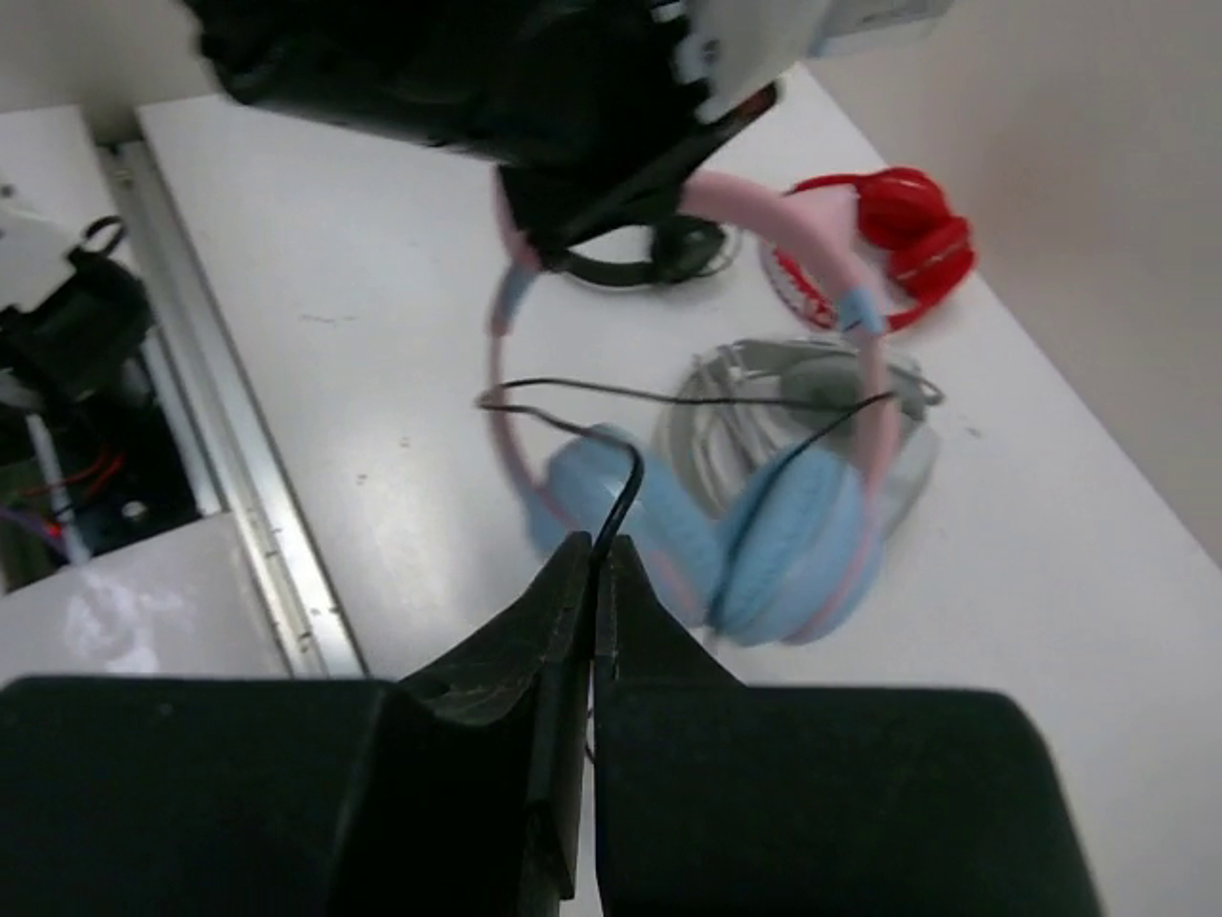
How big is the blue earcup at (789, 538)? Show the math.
True span ≈ 8.8 cm
Opposite edges: (728, 636), (839, 461)
Span in pixels = √((839 - 728)² + (636 - 461)²) = 207 px
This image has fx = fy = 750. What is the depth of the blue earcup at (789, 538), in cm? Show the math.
Distance from the camera = focal length × true span / span in pixels = 750 × 8.8 / 207 = 31.9 cm
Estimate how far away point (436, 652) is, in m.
0.494
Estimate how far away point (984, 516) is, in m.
0.646
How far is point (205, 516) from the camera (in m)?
0.493
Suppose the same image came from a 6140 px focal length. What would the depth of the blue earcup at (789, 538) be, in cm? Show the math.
Distance from the camera = focal length × true span / span in pixels = 6140 × 8.8 / 207 = 261.0 cm
